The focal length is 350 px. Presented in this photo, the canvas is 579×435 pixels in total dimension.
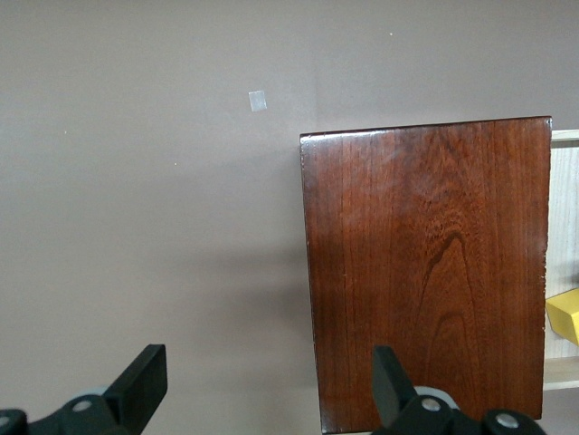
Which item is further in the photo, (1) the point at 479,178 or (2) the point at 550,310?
(2) the point at 550,310

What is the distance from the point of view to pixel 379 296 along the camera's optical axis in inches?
14.93

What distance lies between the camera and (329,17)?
1.748ft

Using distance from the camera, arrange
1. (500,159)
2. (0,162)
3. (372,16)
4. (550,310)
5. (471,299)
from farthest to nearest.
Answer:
(0,162)
(372,16)
(550,310)
(471,299)
(500,159)

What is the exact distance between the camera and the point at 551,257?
47.6 cm

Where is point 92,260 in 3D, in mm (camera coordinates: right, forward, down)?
(-339, 592, 66)

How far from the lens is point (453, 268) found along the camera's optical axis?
1.228ft

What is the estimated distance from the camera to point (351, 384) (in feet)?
1.295

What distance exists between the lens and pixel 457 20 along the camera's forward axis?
532mm

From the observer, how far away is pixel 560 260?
0.477m

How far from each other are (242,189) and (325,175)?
0.242 m

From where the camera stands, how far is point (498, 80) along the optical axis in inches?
21.43

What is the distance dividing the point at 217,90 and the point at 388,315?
0.416 metres

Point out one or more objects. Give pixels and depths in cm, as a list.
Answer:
- box [424,272]: 37.5 cm

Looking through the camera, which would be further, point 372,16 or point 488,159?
point 372,16

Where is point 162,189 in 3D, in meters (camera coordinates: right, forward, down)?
(-0.213, 0.574, -0.052)

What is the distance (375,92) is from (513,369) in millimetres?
417

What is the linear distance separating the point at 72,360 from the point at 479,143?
717 millimetres
